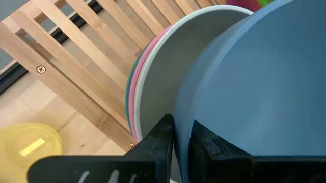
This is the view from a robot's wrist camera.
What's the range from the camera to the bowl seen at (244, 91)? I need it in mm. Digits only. 137
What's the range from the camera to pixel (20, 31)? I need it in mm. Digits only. 174
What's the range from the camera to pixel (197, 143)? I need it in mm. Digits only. 71
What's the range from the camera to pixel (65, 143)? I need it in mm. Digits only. 342
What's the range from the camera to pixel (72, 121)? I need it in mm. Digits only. 343
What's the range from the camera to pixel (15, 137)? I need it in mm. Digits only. 314
